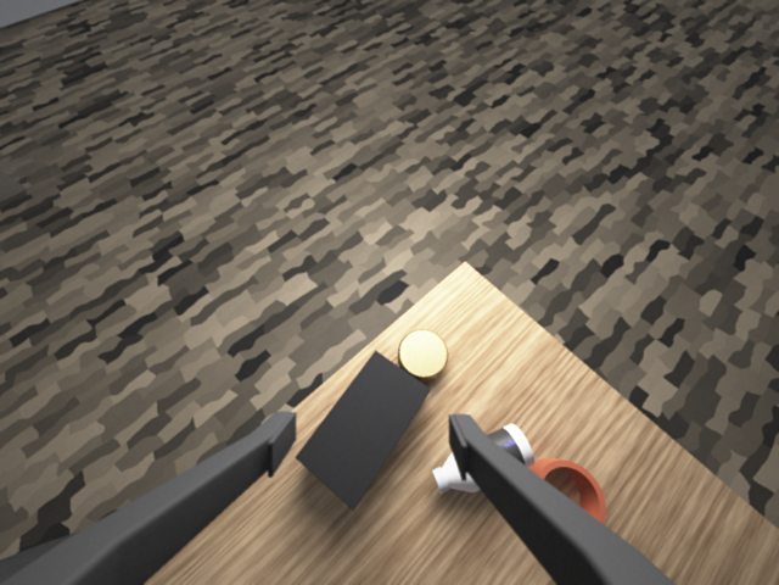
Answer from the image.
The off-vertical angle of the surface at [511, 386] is 90°.
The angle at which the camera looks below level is 65°.
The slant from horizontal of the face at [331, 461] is 0°.
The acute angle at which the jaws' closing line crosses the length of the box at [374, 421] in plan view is 55°.
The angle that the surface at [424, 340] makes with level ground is 0°.
